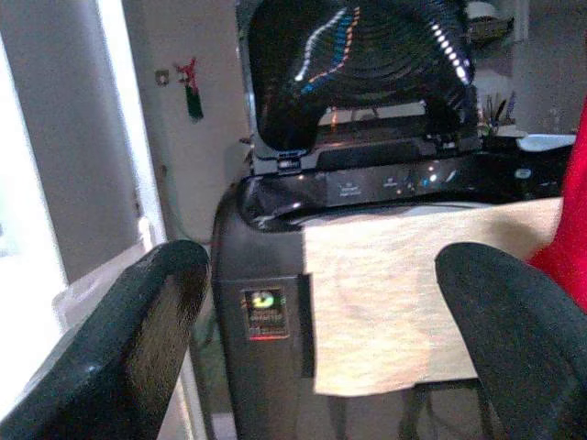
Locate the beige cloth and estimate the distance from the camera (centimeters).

(385, 303), 41.2 cm

